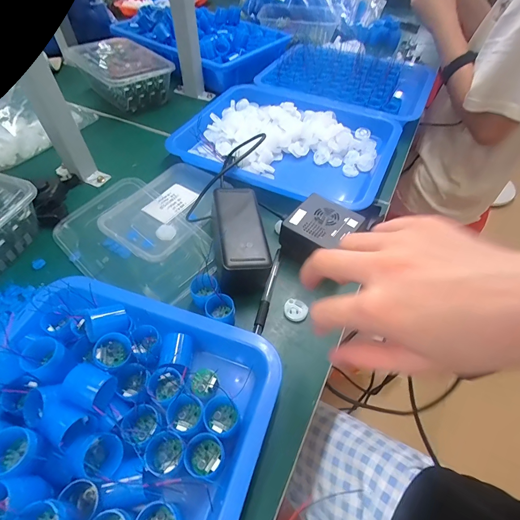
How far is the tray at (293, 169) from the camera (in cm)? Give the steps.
Opposite edges: (175, 130), (380, 185)
True span ~ 35.7 cm
Span in the image = sqrt((380 - 175)**2 + (185 - 130)**2) = 212 px
Focal length ~ 310 px
Distance from the camera = focal length * true span / span in the image = 310 * 35.7 / 212 = 52.2 cm
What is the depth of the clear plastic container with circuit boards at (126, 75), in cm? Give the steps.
Opposite edges: (68, 48), (166, 101)
True span ~ 22.2 cm
Span in the image = sqrt((166 - 68)**2 + (101 - 48)**2) = 111 px
Distance from the camera = focal length * true span / span in the image = 310 * 22.2 / 111 = 62.0 cm
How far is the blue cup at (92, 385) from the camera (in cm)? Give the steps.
Opposite edges: (66, 375), (112, 400)
True span ~ 4.2 cm
Span in the image = sqrt((112 - 66)**2 + (400 - 375)**2) = 52 px
Distance from the camera = focal length * true span / span in the image = 310 * 4.2 / 52 = 25.0 cm
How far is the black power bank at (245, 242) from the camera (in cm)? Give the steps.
Opposite edges: (236, 188), (247, 294)
True span ~ 12.8 cm
Span in the image = sqrt((247 - 236)**2 + (294 - 188)**2) = 107 px
Distance from the camera = focal length * true span / span in the image = 310 * 12.8 / 107 = 37.1 cm
